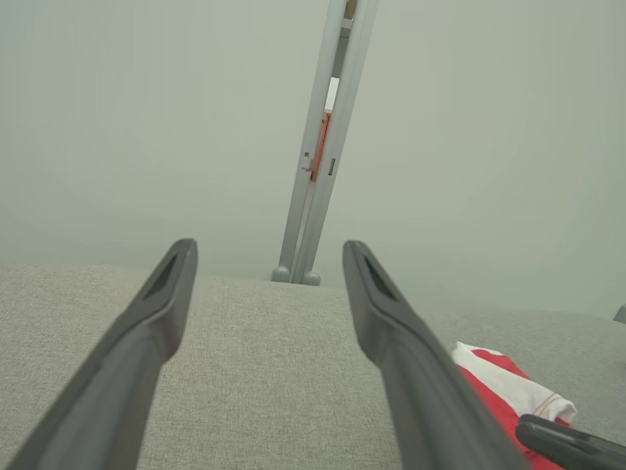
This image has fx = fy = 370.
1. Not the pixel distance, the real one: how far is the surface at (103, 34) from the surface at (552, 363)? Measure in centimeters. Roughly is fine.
82 centimetres.
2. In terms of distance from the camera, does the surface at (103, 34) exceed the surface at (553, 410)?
Yes.
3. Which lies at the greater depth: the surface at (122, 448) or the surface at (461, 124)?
The surface at (461, 124).
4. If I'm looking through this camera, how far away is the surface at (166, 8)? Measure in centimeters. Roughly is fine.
59 centimetres.
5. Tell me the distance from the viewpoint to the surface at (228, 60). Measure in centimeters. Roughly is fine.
64 centimetres.
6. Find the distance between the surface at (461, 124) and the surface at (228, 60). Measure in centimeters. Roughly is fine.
48 centimetres.
